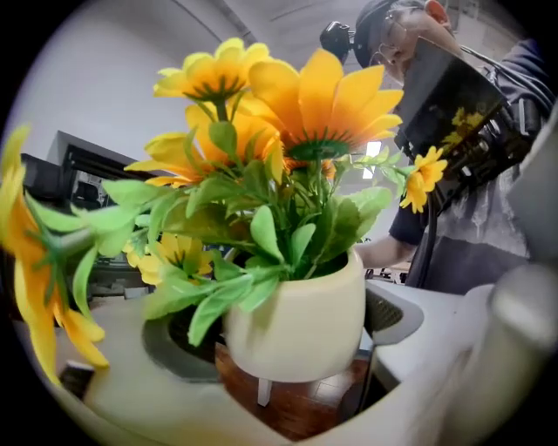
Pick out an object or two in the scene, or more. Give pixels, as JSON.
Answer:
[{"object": "cream rounded ceramic pot", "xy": [297, 318]}]

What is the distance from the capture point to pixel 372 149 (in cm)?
154.1
